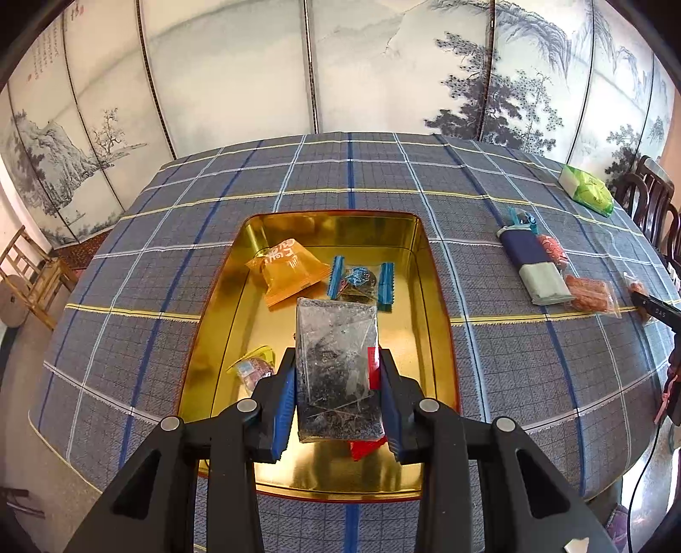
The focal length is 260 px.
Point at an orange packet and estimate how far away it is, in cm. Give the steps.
Location: (289, 267)
Edge pixels: (277, 245), (300, 290)
Apparent span = sqrt((300 - 277)**2 + (290 - 245)**2) = 51 px
True span ~ 4.7 cm
Depth = focal length * true span / apparent span = 260 * 4.7 / 51 = 24.0 cm
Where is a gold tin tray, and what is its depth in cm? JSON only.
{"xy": [237, 323], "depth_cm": 23.1}
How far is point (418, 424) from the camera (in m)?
0.070
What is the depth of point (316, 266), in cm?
24.2
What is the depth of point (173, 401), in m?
0.183
